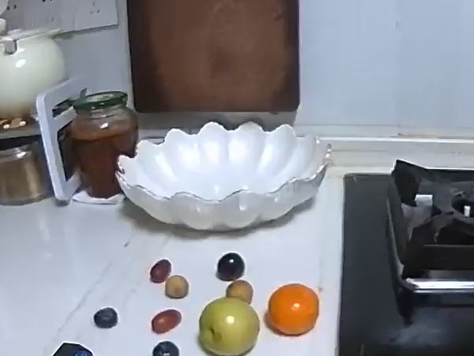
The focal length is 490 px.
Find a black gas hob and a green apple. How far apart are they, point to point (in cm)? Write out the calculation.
Black gas hob: pixel (409, 347), depth: about 37.7 cm
Green apple: pixel (231, 322), depth: about 36.6 cm
Offset across the image: about 14.5 cm
Depth offset = 37.7 - 36.6 = 1.1 cm
Straight-line distance = sqrt(offset across the image^2 + depth offset^2) = sqrt(14.5^2 + 1.1^2) = 14.5 cm
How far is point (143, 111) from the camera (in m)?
0.752
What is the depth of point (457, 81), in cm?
71.0
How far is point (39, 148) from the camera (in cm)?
65.7
